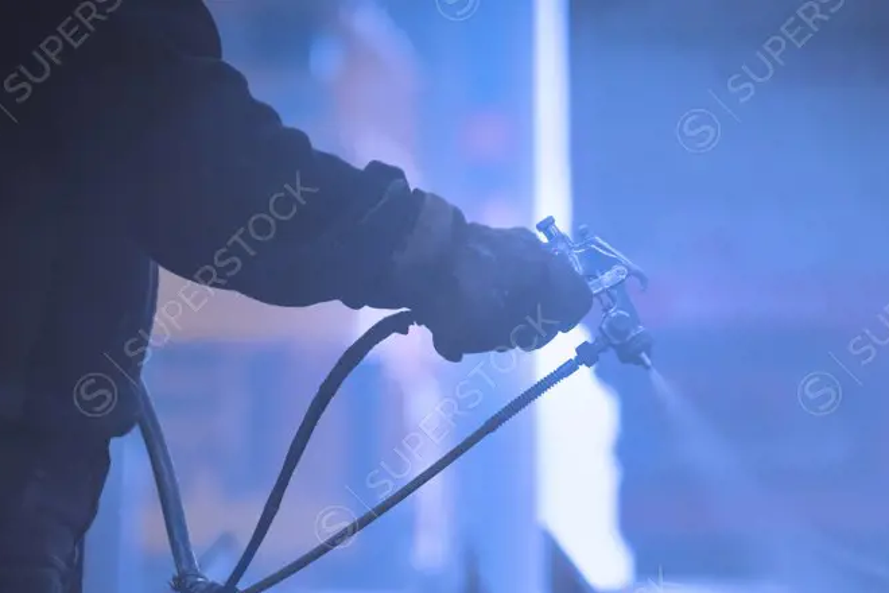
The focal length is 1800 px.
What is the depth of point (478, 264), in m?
1.91
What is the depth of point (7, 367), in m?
1.81
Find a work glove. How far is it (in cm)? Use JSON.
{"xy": [485, 285], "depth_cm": 191.4}
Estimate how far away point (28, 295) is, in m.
1.82
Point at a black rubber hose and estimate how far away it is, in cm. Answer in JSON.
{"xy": [419, 479], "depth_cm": 205.7}
